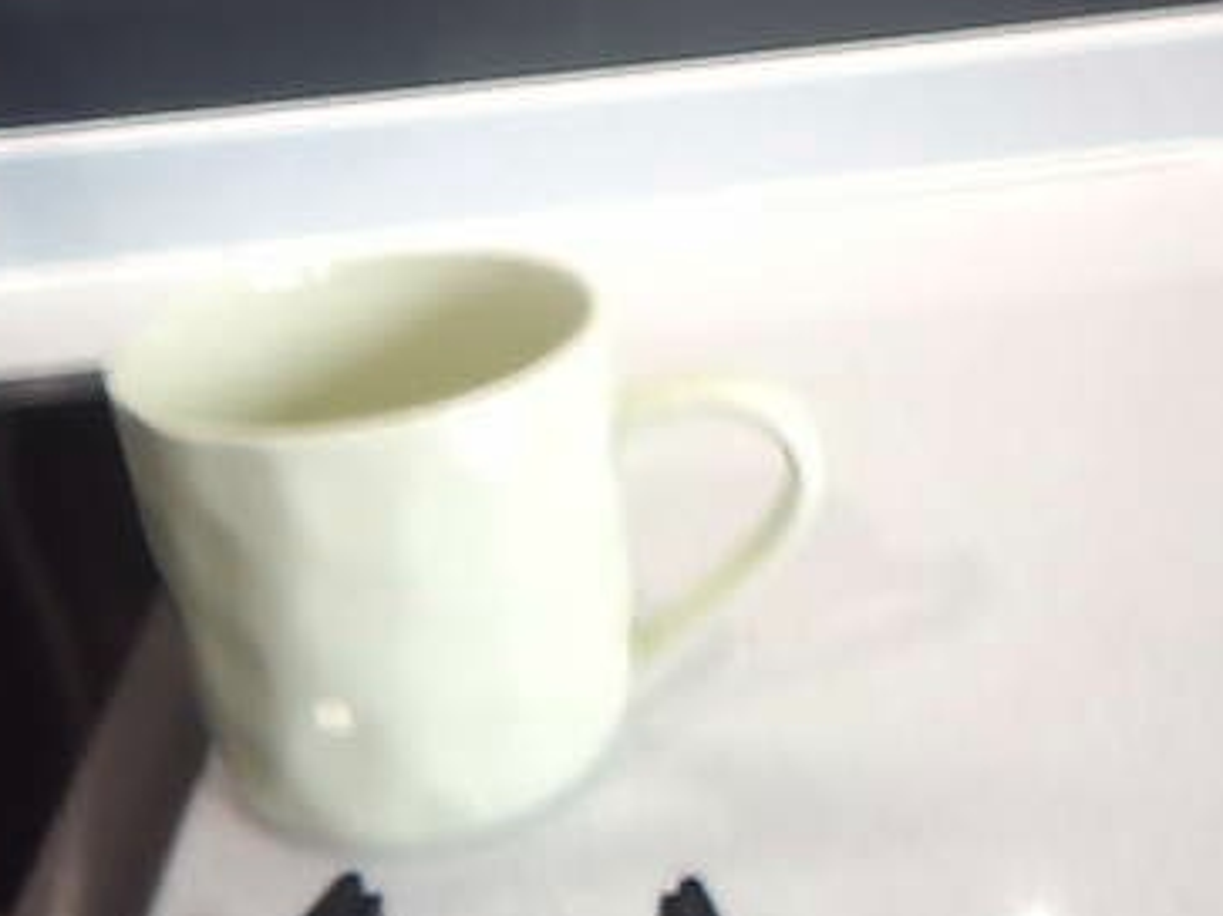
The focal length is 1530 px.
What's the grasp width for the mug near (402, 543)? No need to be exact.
The width of the mug near (402, 543) is 12 centimetres.

